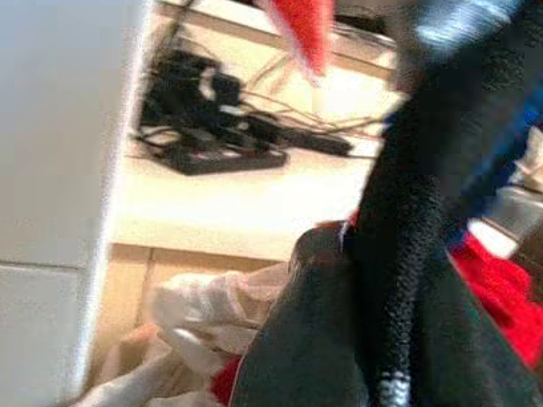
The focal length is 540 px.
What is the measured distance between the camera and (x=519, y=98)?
7.9 cm

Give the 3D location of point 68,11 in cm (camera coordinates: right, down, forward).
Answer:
(-8.7, -8.3, 24.1)

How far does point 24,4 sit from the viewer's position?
241 mm

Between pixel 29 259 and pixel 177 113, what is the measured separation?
2.210 ft

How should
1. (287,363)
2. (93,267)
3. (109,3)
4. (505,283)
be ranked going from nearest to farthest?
(287,363), (109,3), (93,267), (505,283)

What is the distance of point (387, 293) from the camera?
6.4 cm

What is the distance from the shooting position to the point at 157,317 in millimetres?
357

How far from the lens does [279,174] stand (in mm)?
905

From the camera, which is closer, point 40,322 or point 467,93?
point 467,93

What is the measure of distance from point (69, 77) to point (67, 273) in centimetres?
11.1

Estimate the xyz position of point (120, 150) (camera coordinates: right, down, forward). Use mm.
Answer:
(-70, -25, 259)

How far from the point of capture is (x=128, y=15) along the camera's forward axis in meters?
0.24

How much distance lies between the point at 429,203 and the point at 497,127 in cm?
1.8

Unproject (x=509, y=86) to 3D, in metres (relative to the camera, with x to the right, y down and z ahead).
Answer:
(0.036, -0.018, 0.078)

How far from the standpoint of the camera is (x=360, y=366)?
0.06 meters

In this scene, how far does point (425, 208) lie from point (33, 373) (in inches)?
12.42

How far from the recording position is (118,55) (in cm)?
24.3

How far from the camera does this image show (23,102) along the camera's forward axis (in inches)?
10.12

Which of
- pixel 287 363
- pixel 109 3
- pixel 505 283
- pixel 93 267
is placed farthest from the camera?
pixel 505 283

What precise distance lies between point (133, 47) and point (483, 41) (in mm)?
187

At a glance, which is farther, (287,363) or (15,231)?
(15,231)

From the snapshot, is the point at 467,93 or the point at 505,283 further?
the point at 505,283
